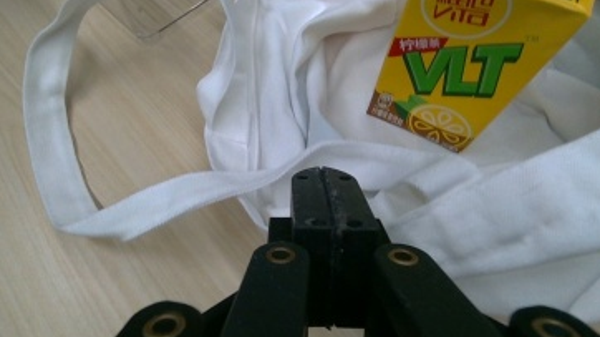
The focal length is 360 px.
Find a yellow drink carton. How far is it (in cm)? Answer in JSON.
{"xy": [488, 20], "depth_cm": 14.4}
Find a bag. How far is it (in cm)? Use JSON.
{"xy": [516, 208], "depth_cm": 12.6}
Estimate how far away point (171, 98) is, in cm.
24.1
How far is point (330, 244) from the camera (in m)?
0.075
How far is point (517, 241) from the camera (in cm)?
12.7
